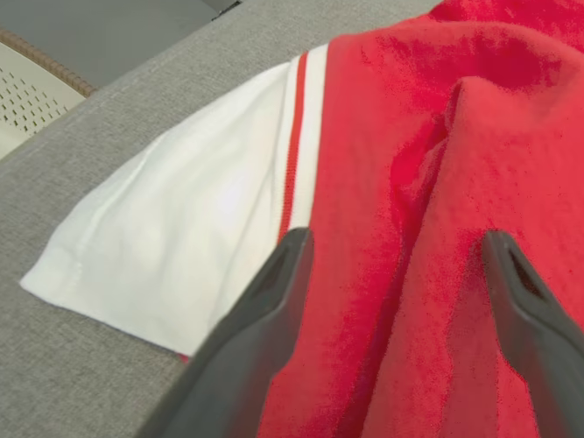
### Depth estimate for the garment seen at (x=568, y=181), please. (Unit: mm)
97 millimetres

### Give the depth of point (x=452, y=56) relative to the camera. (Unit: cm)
14.3 centimetres

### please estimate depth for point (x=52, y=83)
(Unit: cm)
45.9 centimetres

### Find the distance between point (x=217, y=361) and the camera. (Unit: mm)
73 millimetres

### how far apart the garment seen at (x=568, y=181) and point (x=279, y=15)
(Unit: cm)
21.5 centimetres

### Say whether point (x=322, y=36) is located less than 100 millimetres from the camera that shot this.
no

